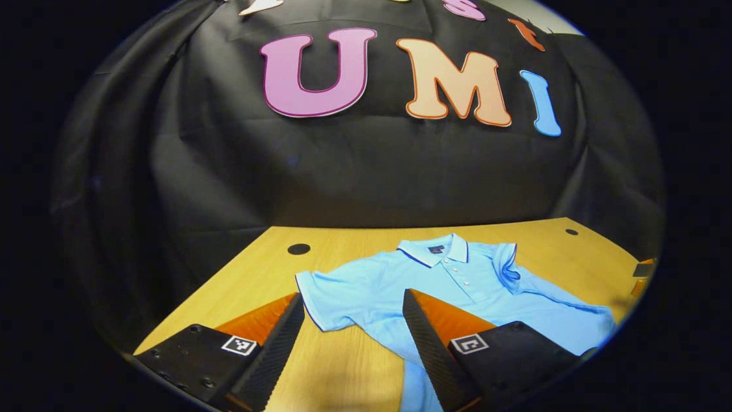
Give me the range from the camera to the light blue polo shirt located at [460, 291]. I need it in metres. 0.295 m.
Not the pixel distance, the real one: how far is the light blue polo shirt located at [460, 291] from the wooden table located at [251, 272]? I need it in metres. 0.386 m.
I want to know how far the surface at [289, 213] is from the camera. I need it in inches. 21.9 in.
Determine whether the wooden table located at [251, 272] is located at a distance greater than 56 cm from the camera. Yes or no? No.
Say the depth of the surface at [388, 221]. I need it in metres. 0.564 m.
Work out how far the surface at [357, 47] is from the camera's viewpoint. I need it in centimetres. 39.1 cm.
